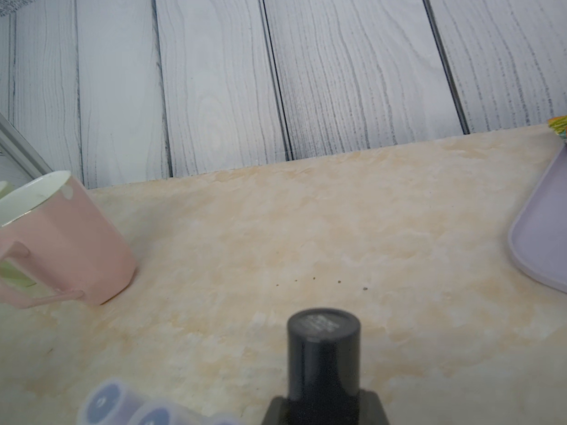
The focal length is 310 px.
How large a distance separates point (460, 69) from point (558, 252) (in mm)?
206

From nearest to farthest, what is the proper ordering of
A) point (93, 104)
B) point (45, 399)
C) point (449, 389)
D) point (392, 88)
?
point (449, 389) < point (45, 399) < point (392, 88) < point (93, 104)

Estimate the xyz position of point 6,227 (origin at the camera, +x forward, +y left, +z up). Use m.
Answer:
(0.252, 0.203, -0.011)

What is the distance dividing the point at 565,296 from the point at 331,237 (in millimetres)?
168

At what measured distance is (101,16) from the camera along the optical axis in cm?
43.8

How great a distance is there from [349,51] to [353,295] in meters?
0.256

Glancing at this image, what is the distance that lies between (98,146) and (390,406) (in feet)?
1.832

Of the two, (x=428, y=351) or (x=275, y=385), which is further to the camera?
(x=275, y=385)

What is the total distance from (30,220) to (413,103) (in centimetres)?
37.2

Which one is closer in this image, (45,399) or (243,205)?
(45,399)

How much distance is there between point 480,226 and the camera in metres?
0.225

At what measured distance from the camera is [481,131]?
331mm

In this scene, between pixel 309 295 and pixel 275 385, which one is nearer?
pixel 275 385

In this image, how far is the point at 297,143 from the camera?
419mm

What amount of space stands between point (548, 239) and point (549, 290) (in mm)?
40

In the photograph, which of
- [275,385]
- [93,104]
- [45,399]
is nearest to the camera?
[275,385]

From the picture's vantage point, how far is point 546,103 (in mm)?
297

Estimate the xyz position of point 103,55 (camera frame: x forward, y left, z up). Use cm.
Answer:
(46.2, 24.3, 20.0)

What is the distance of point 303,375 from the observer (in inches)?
2.80

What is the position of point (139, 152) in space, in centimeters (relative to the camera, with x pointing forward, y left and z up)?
(51.8, 22.3, 8.7)

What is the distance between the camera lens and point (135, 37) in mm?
433

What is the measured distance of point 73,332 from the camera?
305 mm

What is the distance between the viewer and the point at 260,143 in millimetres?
437
